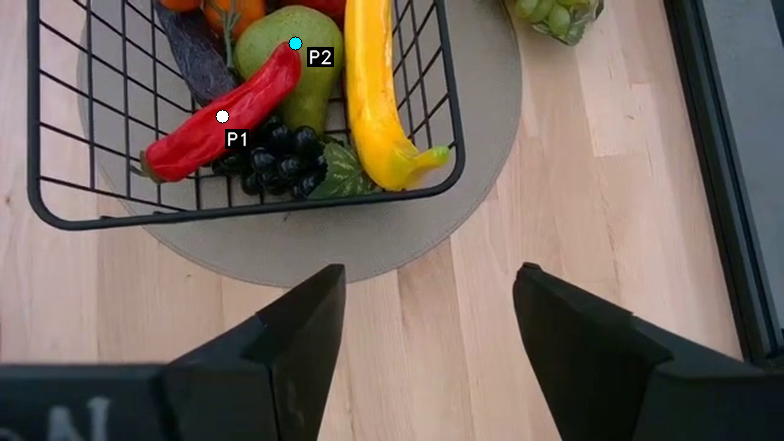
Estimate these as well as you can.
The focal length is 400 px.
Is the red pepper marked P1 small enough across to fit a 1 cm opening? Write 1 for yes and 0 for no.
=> 0
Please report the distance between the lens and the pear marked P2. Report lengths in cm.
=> 27.6 cm.
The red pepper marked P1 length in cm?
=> 12.8 cm.
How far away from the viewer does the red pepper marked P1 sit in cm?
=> 25.8 cm.
